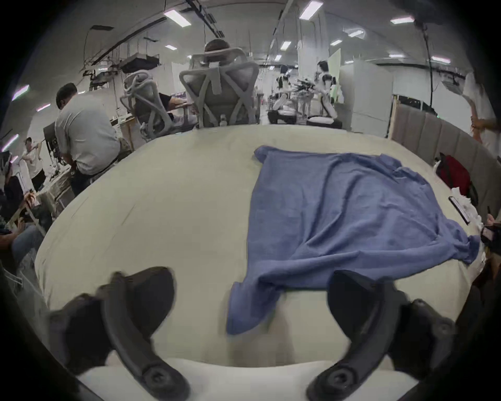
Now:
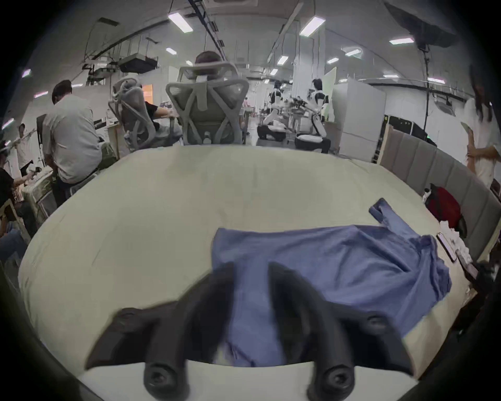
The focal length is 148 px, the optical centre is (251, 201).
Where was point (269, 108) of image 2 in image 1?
[278, 93]
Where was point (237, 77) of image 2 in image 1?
[247, 61]
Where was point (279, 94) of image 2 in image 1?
[286, 79]
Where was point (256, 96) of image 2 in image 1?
[263, 84]
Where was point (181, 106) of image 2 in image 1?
[195, 93]
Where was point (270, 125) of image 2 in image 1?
[280, 110]
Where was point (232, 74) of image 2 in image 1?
[241, 59]
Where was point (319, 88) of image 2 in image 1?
[326, 69]
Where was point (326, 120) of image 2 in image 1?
[335, 101]
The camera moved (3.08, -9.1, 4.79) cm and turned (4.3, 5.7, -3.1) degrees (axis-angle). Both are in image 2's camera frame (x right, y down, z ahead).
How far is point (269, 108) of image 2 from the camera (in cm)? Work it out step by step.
Match in image 1: (278, 93)
Lens distortion: too large to triangulate
Depth by eye ~ 312.5 cm
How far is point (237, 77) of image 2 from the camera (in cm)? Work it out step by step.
Match in image 1: (247, 61)
Lens distortion: too large to triangulate
Depth by eye ~ 63.2 cm
